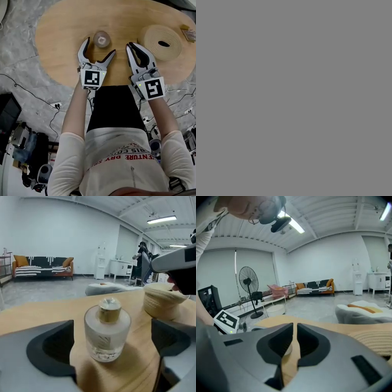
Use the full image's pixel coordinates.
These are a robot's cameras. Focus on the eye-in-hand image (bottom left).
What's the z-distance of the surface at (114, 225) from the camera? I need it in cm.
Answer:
Roughly 248.7 cm
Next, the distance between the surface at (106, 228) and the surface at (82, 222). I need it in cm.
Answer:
Roughly 99.5 cm
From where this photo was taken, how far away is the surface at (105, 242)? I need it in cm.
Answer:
Roughly 271.4 cm
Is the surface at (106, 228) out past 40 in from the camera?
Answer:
Yep
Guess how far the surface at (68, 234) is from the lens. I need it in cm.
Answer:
Roughly 215.5 cm
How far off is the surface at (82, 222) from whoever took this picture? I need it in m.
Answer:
Roughly 2.088 m
